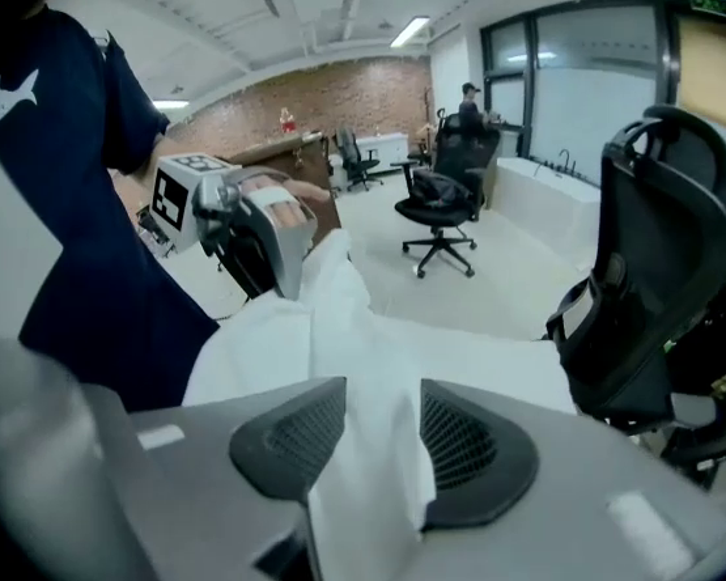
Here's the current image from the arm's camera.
Along the viewing direction, how far away is the spot at <365, 225>? Answer in millimetres. A rough figure will do. approx. 2228 mm
Camera-wise, the spot at <223, 237> or the spot at <489, 141>, which is closer? the spot at <223, 237>
How far is the spot at <556, 292> from me, looking through this camera? Answer in millimetres. A rough figure will do. approx. 1047 mm
Estimate depth: the spot at <327, 217>. Answer in millimetres. A rough figure will do. approx. 824 mm
